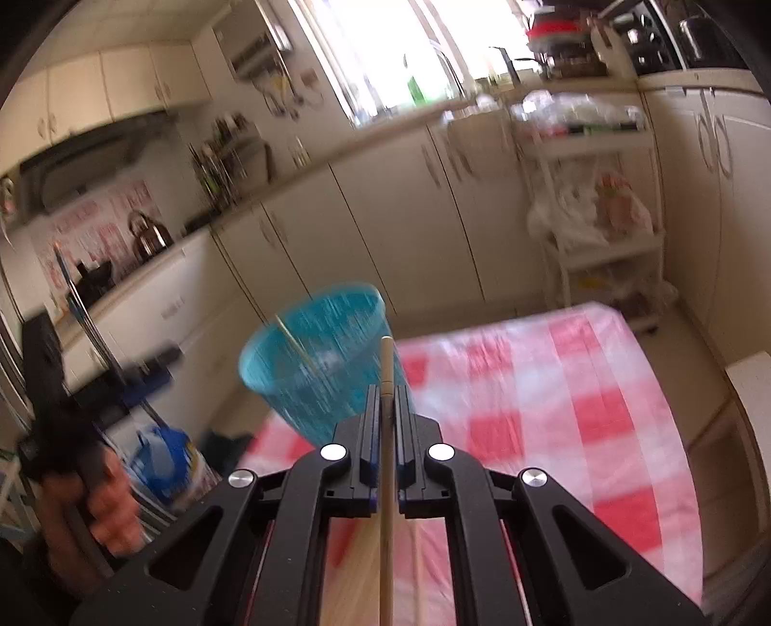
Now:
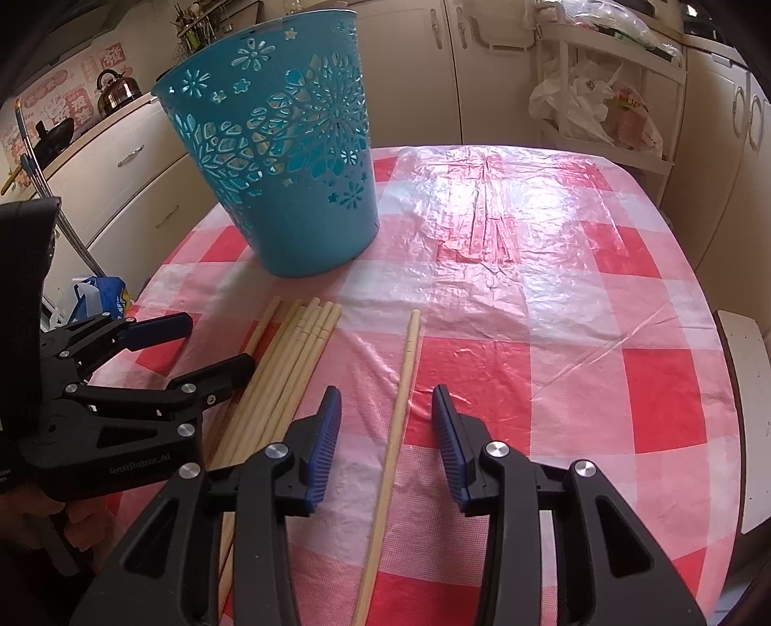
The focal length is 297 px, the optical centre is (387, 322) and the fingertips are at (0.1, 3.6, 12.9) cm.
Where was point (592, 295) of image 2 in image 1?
[575, 470]
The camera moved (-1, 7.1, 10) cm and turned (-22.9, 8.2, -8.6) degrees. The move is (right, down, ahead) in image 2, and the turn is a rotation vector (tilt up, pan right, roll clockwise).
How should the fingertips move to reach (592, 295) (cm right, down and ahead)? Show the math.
Same point in image 1: (575, 470)
Lens distortion: noticeable, but triangulation still works here
Without the rotation = (575, 470) rotated by (22.9, -8.2, 8.6) degrees = (492, 354)
Shift in x = 492 - 592 = -100 px
Pixels from centre = 492 - 387 = 105 px
Depth = (focal length × move right - pixels from centre × move ahead) / shift = (297 × (-1) - 105 × 10) / (-100) = (-297 - 1050) / (-100) = -1347 / (-100) = 13.5 cm
Right of the camera ≈ 11.3 cm
Down from the camera ≈ -1.5 cm
Offset = (right, down, depth) - fingertips = (11.3, -1.5, 13.5) - (0.1, 3.6, 12.9) = (11.2, -5.1, 0.6) cm
Between the fingers? no
